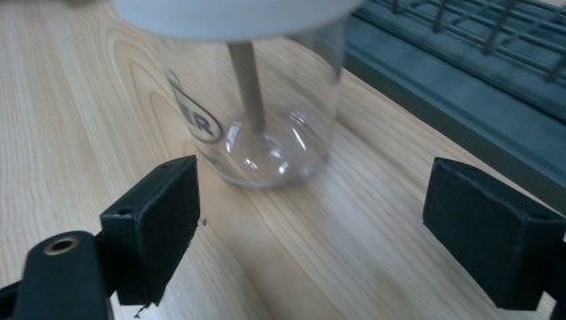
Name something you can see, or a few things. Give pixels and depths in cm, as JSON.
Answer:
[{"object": "jar", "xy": [267, 114], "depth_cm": 10.9}]

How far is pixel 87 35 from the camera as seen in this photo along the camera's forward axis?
10.17 inches

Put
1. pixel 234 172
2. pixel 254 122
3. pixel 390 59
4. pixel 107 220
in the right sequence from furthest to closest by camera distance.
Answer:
pixel 390 59, pixel 234 172, pixel 254 122, pixel 107 220

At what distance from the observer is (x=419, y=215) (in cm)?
13.4

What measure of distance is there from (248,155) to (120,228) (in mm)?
67

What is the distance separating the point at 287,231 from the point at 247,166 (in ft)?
0.115

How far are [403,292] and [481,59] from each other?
0.463 ft

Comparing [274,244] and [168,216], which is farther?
[274,244]

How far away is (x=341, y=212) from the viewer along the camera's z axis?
13.7 cm

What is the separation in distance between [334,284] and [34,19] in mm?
365

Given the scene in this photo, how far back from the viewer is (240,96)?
0.330ft

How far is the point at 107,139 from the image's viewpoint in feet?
0.576

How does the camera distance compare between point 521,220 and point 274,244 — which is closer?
point 521,220

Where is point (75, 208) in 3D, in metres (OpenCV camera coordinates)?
(-0.105, 0.025, 0.146)

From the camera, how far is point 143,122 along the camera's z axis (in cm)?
18.3

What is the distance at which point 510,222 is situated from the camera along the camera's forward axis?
0.209ft

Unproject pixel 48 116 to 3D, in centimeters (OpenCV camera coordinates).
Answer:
(-15.5, -2.8, 19.0)

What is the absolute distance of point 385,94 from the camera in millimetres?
189
